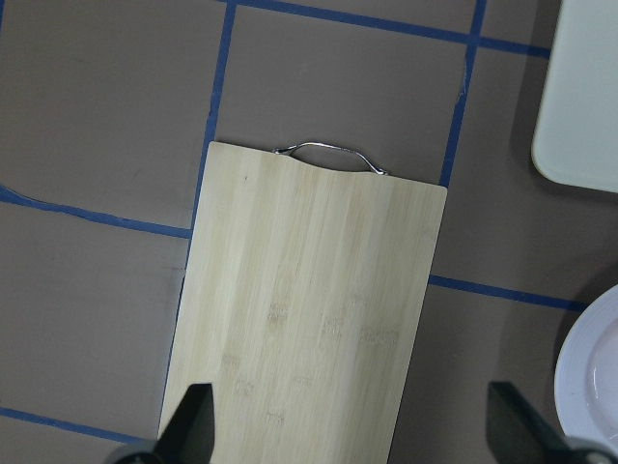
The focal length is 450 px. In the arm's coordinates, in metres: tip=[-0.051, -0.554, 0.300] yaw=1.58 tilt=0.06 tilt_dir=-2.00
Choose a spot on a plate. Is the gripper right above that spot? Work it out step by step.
Plate: at (586, 369)
Spot straight below the gripper: (340, 267)
Gap right in the picture ≈ 0.241 m
Gap up in the picture ≈ -0.099 m
Picture right, in the arm's axes = (cos(yaw), sin(yaw)) = (cos(1.58), sin(1.58)) = (-0.009, 1.000)
Picture up, in the arm's axes = (-sin(yaw), cos(yaw)) = (-1.000, -0.009)
Move = gap right × picture right + gap up × picture up = 0.241 × (-0.009, 1.000) + (-0.099) × (-1.000, -0.009) = (0.097, 0.242) m
Goal = tip + move = (-0.051, -0.554) + (0.097, 0.242) = (0.046, -0.312) m
Length of the move = √(0.097² + 0.242²) = 0.261 m
Lined up (within 0.02 m)? 0.261 ≥ 0.02, so no
